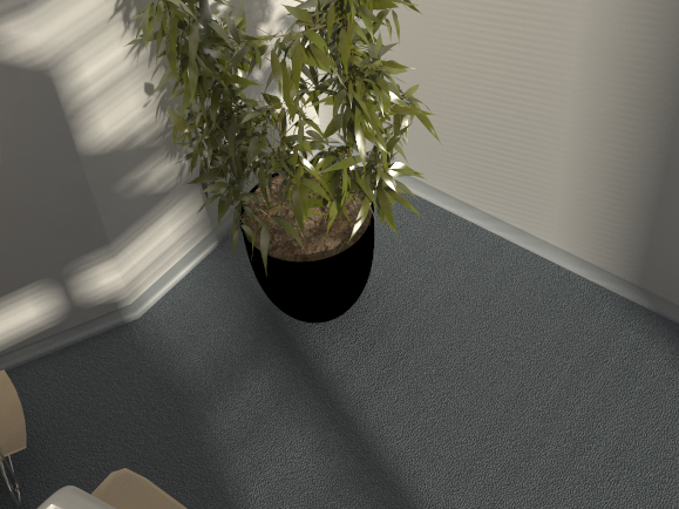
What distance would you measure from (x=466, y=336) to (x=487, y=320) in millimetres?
73

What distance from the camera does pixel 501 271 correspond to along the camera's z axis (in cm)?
278

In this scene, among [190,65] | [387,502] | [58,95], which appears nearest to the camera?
[190,65]

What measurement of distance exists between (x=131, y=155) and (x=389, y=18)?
2.40ft

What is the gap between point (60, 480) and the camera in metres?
2.47

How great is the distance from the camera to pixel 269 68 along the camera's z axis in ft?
9.14

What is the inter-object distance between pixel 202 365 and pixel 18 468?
491mm

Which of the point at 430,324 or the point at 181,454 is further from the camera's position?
the point at 430,324

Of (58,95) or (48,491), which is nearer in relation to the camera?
(58,95)

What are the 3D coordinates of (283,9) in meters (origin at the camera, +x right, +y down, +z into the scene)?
(-0.15, -0.65, 2.72)

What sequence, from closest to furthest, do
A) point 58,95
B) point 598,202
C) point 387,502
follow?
point 58,95, point 387,502, point 598,202

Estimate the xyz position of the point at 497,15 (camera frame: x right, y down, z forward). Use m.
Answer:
(0.37, -0.55, 2.37)

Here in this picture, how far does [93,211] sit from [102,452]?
0.57 metres

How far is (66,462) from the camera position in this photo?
8.19 feet

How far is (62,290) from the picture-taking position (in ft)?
8.58

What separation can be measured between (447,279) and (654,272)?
0.53 metres

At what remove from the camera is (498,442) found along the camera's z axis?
8.02ft

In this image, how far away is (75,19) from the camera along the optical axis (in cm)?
216

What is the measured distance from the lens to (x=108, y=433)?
254cm

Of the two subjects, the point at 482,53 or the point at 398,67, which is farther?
the point at 482,53

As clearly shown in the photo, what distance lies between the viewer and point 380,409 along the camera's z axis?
2.53 metres

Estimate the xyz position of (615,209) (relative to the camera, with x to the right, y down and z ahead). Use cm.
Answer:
(68, -11, 255)

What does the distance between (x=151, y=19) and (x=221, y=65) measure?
0.23 metres
